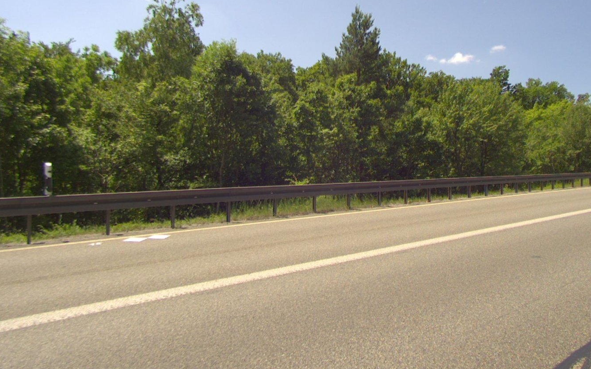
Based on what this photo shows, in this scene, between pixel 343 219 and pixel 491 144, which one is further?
pixel 491 144

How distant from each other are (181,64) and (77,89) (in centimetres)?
505

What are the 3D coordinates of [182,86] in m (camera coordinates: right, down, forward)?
(-4.91, -4.12, 19.29)

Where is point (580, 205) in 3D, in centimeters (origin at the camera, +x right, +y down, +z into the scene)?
(910, 65, 1354)

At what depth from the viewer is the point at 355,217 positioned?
1070 cm

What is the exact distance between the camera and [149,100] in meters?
18.7

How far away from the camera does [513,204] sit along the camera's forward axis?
13.8m

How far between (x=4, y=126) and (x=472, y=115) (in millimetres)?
23525

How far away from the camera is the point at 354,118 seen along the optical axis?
922 inches

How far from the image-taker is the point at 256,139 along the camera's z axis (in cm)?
2086

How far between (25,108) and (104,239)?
31.7 ft

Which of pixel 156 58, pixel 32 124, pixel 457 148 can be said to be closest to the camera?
pixel 32 124

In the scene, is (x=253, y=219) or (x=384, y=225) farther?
(x=253, y=219)

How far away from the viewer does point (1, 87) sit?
13.7 m

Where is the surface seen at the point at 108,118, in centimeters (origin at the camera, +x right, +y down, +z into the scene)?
(-821, -284, 1984)

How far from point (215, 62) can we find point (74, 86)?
690 centimetres

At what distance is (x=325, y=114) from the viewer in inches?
831

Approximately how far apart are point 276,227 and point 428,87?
2233 inches

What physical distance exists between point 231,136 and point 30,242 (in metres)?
13.3

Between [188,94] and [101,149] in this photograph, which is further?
[188,94]

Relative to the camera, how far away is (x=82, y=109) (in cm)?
2107

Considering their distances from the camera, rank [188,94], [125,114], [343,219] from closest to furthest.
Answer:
[343,219], [125,114], [188,94]

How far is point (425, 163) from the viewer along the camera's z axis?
29.8 metres
